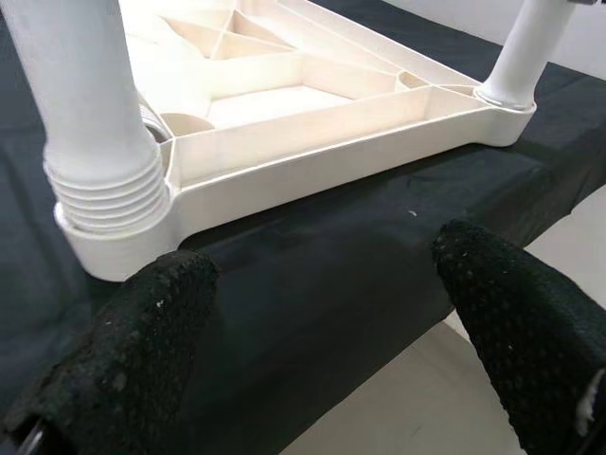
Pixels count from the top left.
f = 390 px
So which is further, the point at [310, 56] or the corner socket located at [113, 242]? the point at [310, 56]
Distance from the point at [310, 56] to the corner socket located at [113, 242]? 0.293 meters
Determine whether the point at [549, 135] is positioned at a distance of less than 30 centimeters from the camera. no
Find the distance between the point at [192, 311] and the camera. 0.086 meters
